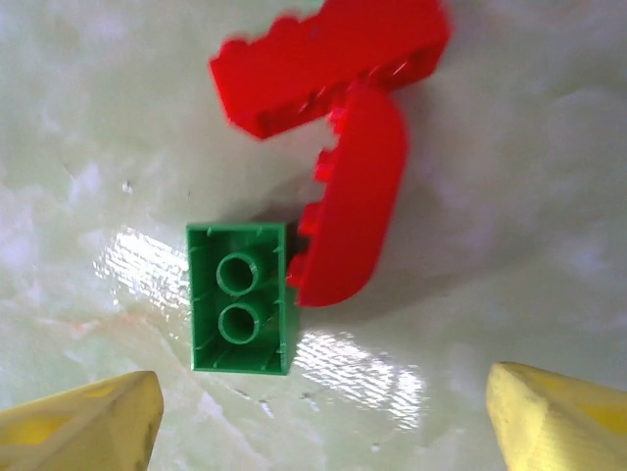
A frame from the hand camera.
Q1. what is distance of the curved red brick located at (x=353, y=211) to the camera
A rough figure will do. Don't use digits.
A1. eleven centimetres

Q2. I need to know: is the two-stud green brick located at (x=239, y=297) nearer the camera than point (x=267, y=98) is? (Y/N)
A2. N

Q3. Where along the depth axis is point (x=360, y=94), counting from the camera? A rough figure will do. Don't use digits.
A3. ten centimetres

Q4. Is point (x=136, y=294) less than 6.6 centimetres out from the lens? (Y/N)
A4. N

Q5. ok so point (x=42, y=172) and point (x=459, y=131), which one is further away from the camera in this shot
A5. point (x=42, y=172)

